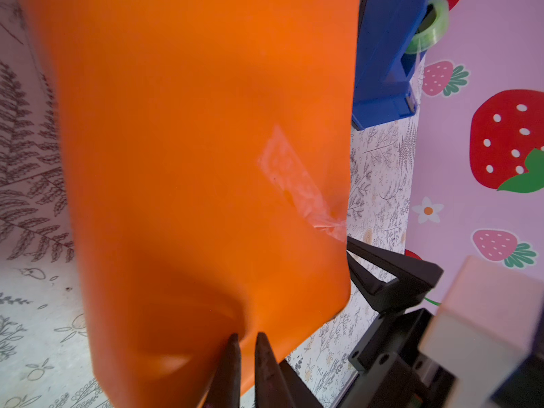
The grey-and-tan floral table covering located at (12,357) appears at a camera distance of 0.11 meters.
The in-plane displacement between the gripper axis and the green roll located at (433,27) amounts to 0.20 meters right and 0.14 meters up.
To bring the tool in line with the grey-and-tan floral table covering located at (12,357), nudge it left.
